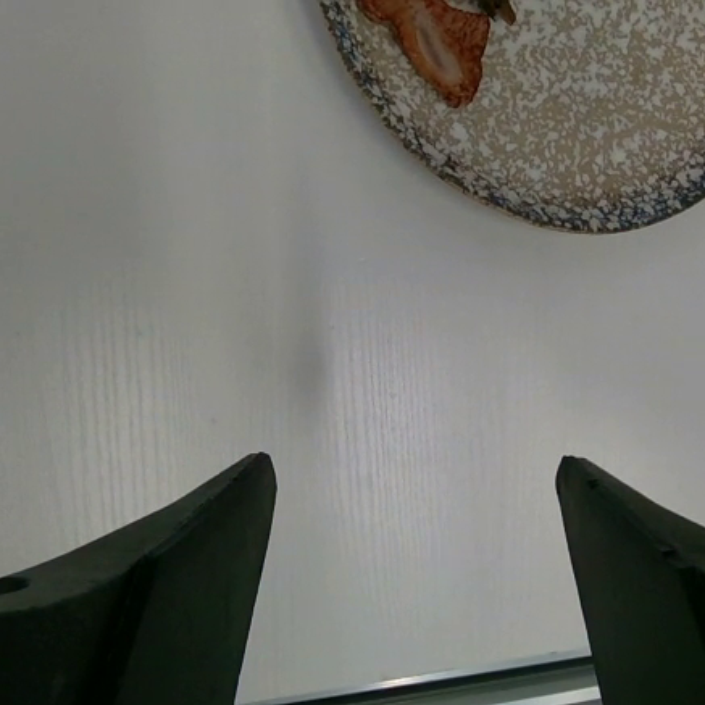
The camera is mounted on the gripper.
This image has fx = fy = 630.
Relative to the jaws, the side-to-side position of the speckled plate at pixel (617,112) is 101 mm right.
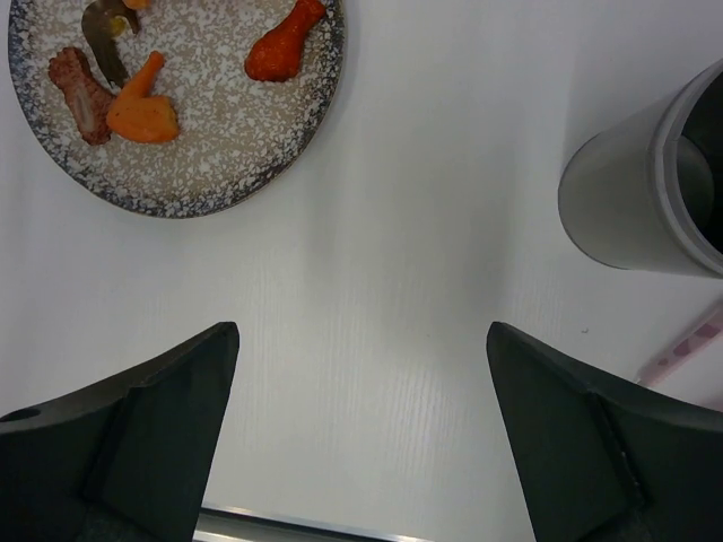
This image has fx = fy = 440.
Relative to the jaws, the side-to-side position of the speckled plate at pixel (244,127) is 93 mm left.
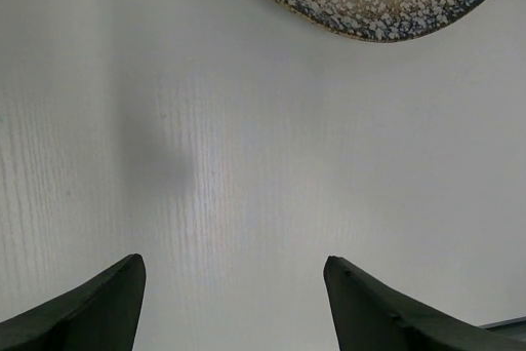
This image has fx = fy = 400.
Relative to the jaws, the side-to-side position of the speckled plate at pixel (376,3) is 88 mm right.
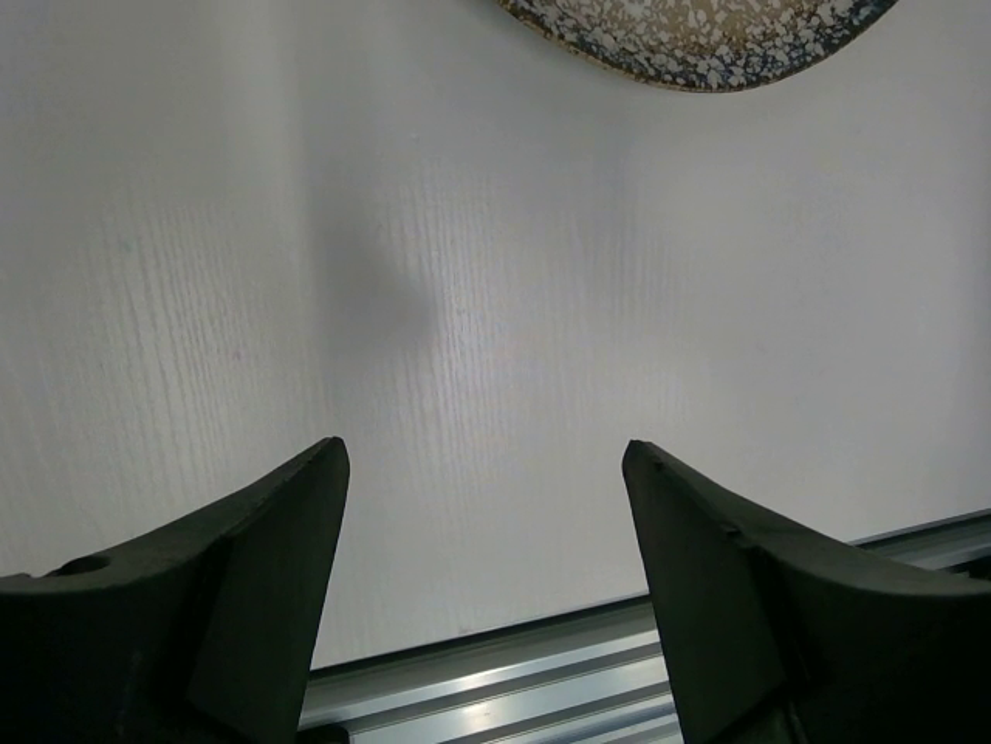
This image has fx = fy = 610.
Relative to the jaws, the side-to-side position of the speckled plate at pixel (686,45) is 76 mm right.
